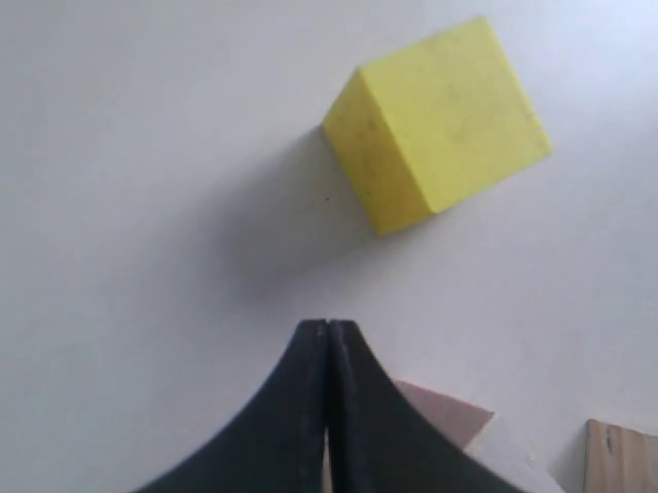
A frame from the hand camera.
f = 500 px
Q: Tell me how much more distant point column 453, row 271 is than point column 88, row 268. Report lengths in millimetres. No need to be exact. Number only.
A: 42
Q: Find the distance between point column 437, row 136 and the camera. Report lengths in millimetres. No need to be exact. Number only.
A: 174
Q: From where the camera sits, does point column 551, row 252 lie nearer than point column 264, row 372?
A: no
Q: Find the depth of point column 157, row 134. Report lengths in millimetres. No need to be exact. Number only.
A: 209
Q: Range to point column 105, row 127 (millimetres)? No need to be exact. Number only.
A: 203
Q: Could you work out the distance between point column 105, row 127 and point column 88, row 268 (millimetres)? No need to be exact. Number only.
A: 56
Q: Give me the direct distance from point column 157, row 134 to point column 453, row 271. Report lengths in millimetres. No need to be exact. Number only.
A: 145
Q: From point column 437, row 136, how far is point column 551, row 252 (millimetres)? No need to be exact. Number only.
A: 118
